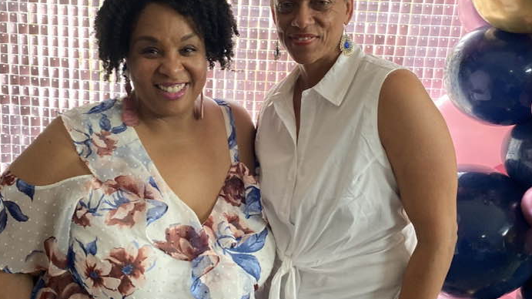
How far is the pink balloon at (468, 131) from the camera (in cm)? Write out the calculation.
Edges: (435, 100), (508, 135)
Physical size ≈ 21.1 cm
Size in the image = √((508 - 435)² + (135 - 100)²) = 81 px
Focal length ≈ 650 px
Distance = focal length × physical size / size in the image = 650 × 21.1 / 81 = 169.3 cm
